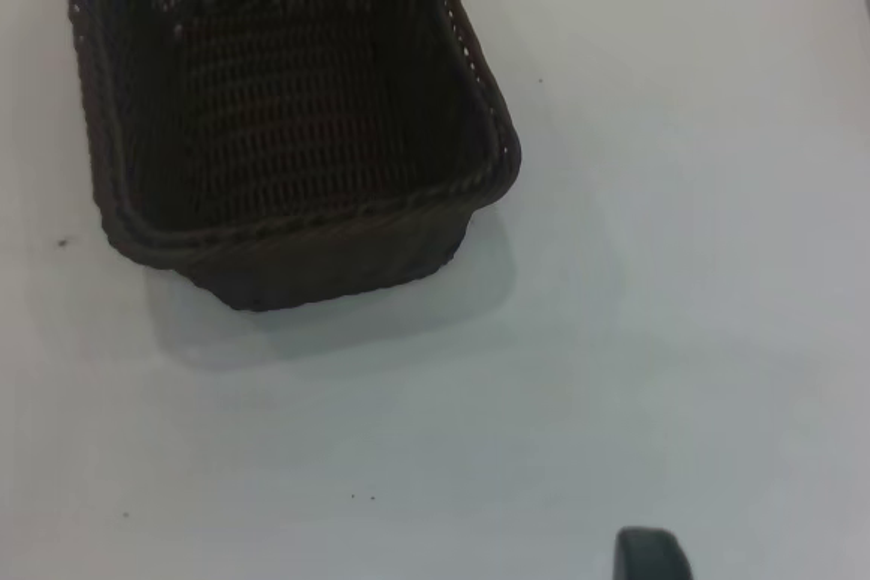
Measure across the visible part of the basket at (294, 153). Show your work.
True size ≈ 19.8 cm
Edges: (92, 155), (520, 155)
Size in pixels = 520 − 92 = 428 px
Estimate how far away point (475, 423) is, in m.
0.479
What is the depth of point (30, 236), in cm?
52.0
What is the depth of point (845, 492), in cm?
47.3
